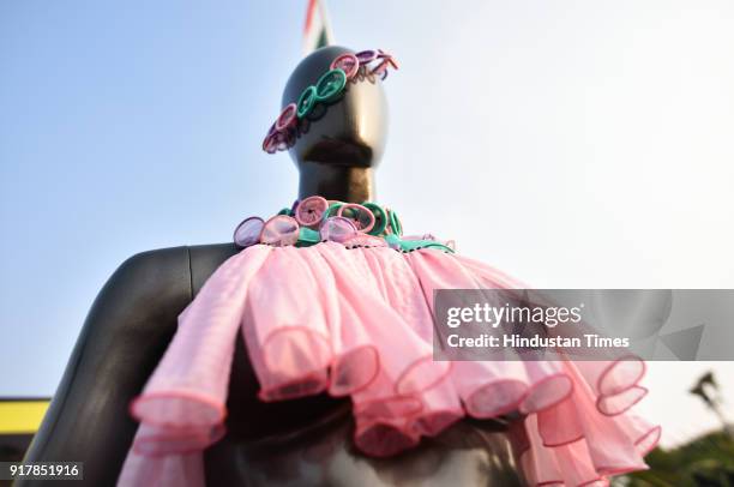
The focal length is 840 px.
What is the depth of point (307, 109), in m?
1.251
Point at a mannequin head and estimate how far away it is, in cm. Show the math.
Pixel: (338, 133)
Opposite edges: (330, 46), (347, 200)
Size in pixels = √((347 − 330)² + (200 − 46)²) = 155 px
Real size ≈ 23.0 cm
Distance = focal length × real size / size in pixels = 840 × 23.0 / 155 = 124.6 cm
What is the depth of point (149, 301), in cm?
99.4
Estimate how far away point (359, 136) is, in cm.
124.3
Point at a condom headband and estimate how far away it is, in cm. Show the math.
Pixel: (325, 94)
Opposite edges: (263, 144), (381, 49)
Size in pixels = √((381 − 263)² + (144 − 49)²) = 151 px
Real size ≈ 23.0 cm
Distance = focal length × real size / size in pixels = 840 × 23.0 / 151 = 127.9 cm
